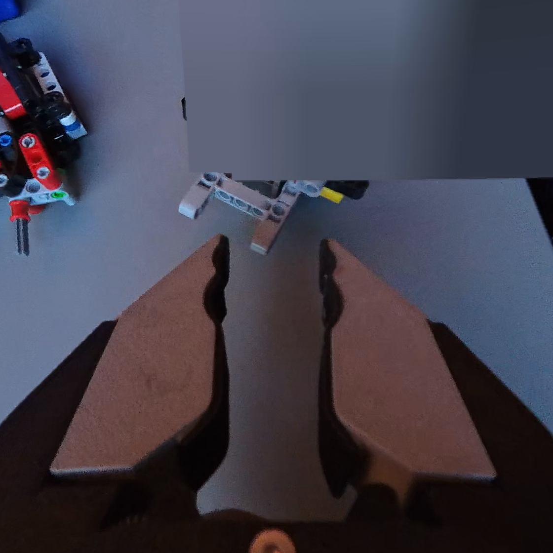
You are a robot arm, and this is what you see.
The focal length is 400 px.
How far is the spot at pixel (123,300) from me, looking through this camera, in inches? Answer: Around 6.8 in
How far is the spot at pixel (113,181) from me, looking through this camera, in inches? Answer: Around 7.4 in
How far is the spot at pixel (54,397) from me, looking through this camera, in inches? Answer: Around 3.0 in
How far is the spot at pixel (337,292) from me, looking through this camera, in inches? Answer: Around 4.1 in
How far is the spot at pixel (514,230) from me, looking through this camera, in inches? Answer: Around 7.7 in
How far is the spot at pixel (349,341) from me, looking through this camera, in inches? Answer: Around 3.5 in
